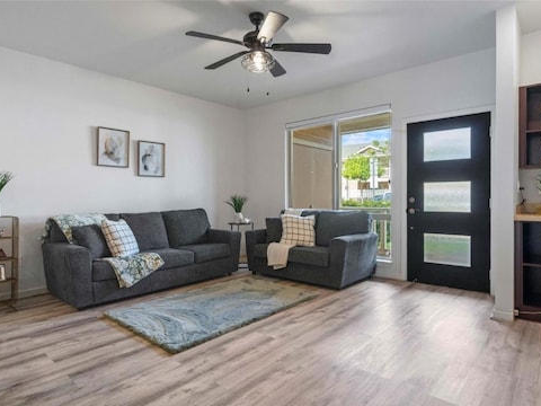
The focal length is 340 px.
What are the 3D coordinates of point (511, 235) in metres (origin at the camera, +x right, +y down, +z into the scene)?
(2.04, 0.27, 2.81)

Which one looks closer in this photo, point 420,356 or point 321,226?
point 420,356

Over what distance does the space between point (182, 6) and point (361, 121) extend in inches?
113

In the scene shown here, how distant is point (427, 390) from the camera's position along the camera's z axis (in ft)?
5.95

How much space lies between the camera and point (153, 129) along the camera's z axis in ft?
16.1

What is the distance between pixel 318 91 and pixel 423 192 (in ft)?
7.07

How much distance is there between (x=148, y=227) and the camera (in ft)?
13.9

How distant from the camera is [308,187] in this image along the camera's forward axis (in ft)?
17.7

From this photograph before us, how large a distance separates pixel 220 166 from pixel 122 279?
2.86 metres

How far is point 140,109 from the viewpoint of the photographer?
474 cm

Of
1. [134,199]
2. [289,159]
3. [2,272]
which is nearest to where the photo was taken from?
[2,272]

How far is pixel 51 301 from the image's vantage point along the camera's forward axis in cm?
355

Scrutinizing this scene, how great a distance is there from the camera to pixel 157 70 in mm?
4233

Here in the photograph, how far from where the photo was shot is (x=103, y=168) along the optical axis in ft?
14.5

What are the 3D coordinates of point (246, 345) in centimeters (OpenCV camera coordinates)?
(-17, 102, 242)

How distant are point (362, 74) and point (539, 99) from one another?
77.4 inches

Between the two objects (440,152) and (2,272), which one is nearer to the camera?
(2,272)

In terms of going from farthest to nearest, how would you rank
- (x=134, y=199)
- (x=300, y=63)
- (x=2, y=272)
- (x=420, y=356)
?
(x=134, y=199), (x=300, y=63), (x=2, y=272), (x=420, y=356)

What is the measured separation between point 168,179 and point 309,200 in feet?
7.21

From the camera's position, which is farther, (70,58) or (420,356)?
(70,58)

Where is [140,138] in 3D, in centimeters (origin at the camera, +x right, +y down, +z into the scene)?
(-182, -91, 475)

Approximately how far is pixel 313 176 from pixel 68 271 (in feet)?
11.5

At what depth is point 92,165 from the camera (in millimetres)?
4305
